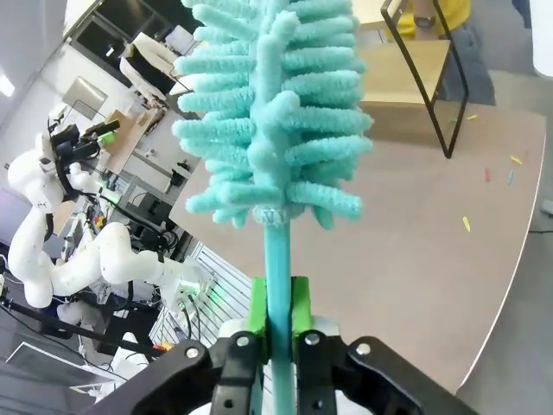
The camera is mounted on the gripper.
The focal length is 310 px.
Q: Need depth of the shelves at (423, 52) from the camera. Roughly is fine.
A: Approximately 54 cm.
Q: How far is the spot at pixel (106, 39) beyond the teal fluffy duster at (272, 113) as seen from the camera? Roughly is fine.
A: Approximately 467 cm.
Q: Distance between the shelves at (423, 52) and the spot at pixel (193, 359) please
Roughly is fine.
A: Approximately 68 cm.
Q: From this vantage point, how far off is the spot at pixel (135, 136)? Roughly is fine.
A: Approximately 224 cm.
Q: I need the actual distance from the spot at pixel (106, 39) to the spot at pixel (181, 162), not the on-screen one. Roughly is fine.
A: Approximately 375 cm.
Q: Do you think the spot at pixel (60, 15) or the spot at pixel (193, 359) is closer to the camera?
A: The spot at pixel (193, 359).
